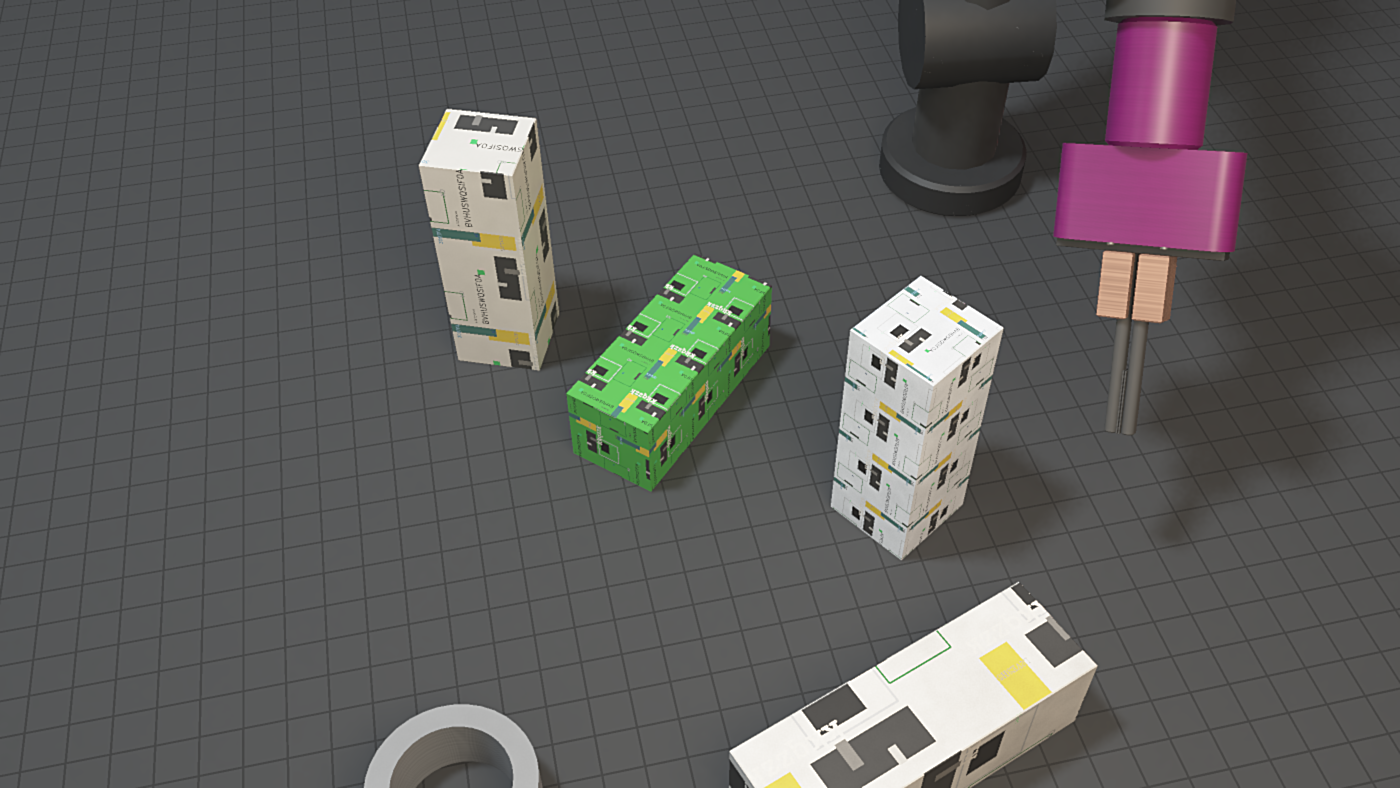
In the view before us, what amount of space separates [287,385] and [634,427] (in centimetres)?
31.8

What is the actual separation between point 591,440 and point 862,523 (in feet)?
0.70

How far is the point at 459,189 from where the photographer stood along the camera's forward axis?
99.0 cm

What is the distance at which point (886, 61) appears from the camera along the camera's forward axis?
1.41 m

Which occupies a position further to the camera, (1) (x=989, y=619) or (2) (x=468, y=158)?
(2) (x=468, y=158)

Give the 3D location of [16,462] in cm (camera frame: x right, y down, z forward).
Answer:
(-53.6, 5.4, 106.4)

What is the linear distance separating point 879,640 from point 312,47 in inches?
35.40

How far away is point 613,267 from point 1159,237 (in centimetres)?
50.5

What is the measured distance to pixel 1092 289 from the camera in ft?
3.89

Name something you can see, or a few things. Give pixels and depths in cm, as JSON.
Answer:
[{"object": "box", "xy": [912, 414], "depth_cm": 88.7}]

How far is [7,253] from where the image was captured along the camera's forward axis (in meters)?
1.23

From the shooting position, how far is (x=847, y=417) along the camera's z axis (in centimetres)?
94.6

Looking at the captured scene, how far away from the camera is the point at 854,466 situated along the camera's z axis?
3.198ft

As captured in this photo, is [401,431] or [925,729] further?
[401,431]

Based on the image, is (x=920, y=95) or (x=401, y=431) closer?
(x=401, y=431)

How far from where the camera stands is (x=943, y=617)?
0.97 m

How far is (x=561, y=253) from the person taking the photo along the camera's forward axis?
122.0cm

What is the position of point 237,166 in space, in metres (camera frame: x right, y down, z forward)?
(-0.444, -0.219, 1.304)
